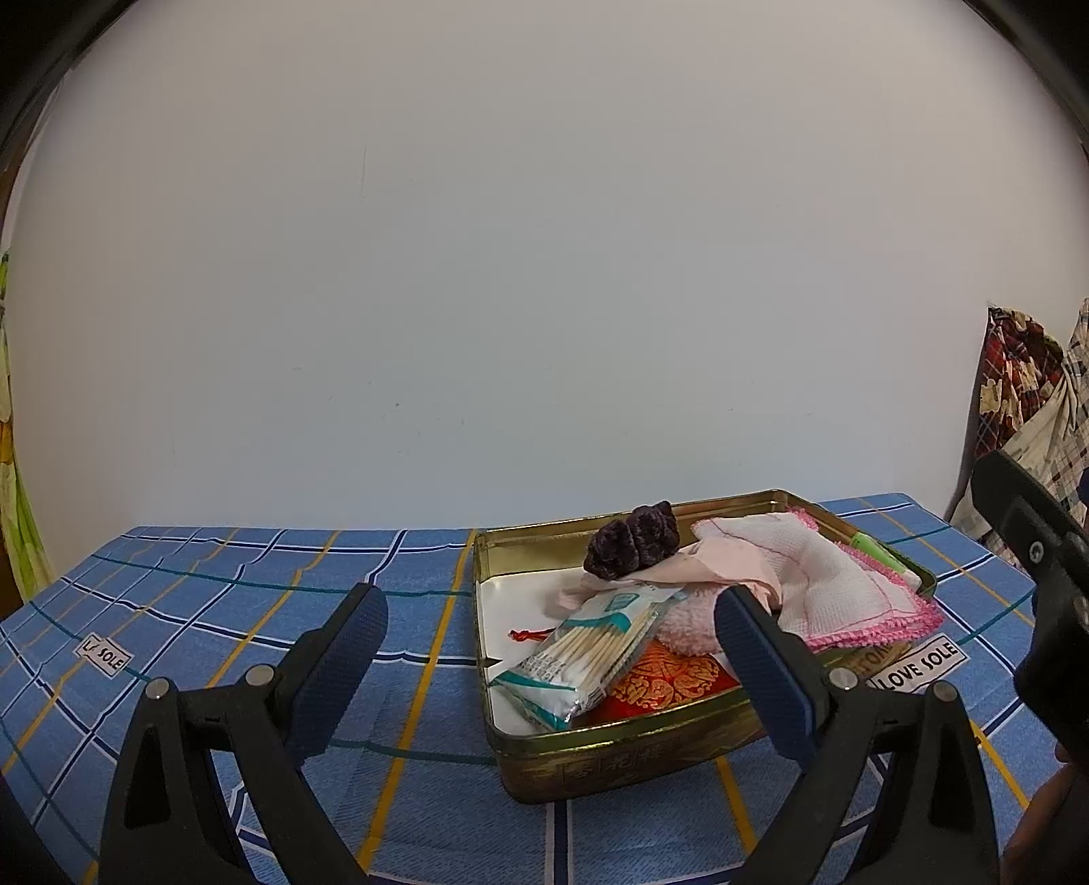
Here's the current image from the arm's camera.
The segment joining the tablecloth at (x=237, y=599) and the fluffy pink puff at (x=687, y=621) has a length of 36.4 centimeters.
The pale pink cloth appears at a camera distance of 20.0 centimeters.
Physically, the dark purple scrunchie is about 5.4 centimeters in length.
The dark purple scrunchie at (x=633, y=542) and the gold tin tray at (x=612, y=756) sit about 10.7 centimeters from each other.
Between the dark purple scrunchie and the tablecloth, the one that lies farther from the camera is the tablecloth.
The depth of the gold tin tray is 13.2 centimeters.
